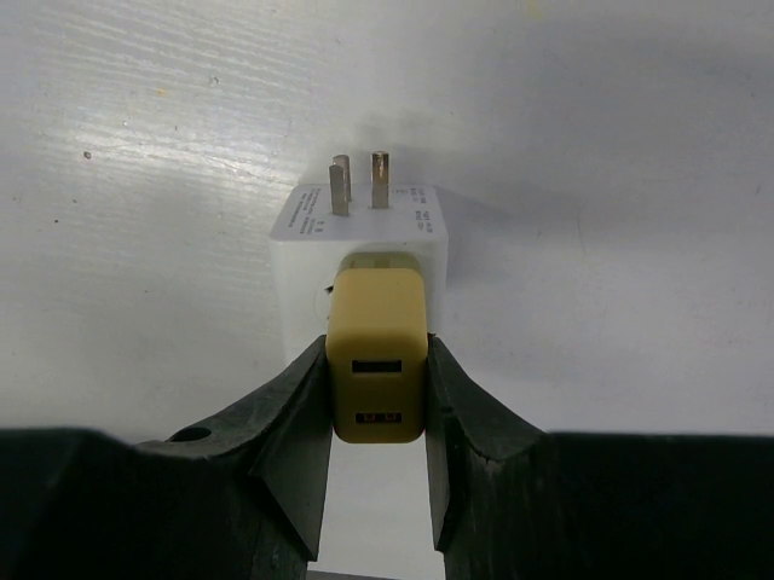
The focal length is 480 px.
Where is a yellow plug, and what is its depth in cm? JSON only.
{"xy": [377, 325], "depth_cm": 12.0}
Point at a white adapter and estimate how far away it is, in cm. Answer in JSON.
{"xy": [329, 222], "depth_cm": 15.2}
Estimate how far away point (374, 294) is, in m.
0.128
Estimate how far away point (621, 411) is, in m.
0.257
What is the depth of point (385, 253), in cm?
14.3
